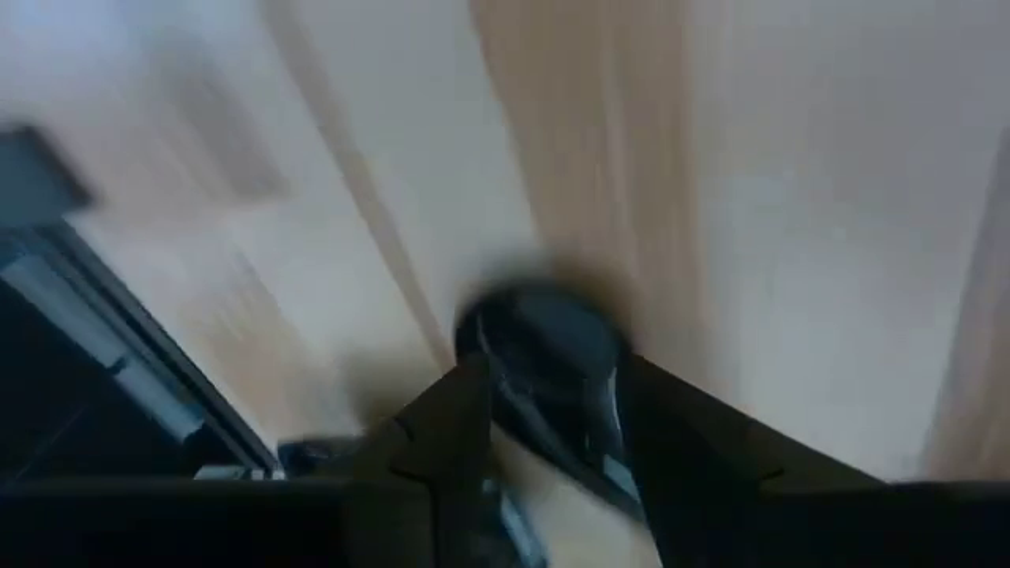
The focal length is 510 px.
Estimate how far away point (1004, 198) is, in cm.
9.3
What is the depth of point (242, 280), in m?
0.16
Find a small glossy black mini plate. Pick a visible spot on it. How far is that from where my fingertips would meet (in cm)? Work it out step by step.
Where the fingertips would meet: at (553, 374), depth ≈ 10.9 cm
Small glossy black mini plate: at (543, 376), depth ≈ 12.9 cm
Forward = object depth - fingertip depth = 12.9 - 10.9 = 2.0 cm
Right of the fingertips ≈ 0.0 cm
Down from the fingertips ≈ 0.4 cm
Straight-line distance = √(forward² + right² + down²) = √(2.0² + 0.0² + 0.4²) = 2.0 cm
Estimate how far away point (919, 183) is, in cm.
9.5
